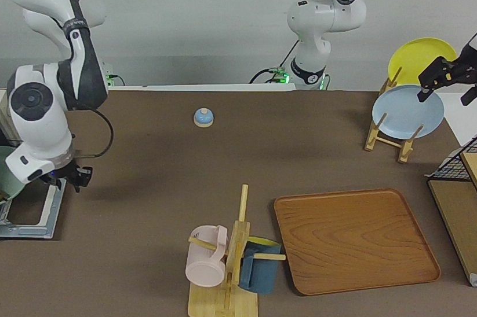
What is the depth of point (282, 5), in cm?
167.0
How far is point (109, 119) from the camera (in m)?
1.164
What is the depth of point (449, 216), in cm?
96.6
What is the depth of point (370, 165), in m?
1.067
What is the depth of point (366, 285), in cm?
85.8
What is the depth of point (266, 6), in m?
1.676
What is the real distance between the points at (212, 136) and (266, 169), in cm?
20.0
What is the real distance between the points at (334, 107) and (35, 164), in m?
0.957
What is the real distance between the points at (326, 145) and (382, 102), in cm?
20.9
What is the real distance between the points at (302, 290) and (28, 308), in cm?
64.4
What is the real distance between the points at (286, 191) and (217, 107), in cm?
37.1
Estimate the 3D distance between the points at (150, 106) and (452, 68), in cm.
82.7
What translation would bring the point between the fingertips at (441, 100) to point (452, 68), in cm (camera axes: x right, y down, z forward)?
-3.6, -4.6, -8.2
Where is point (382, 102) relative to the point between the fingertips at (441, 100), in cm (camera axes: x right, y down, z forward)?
5.9, -5.3, 34.0
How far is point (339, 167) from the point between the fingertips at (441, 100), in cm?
36.3
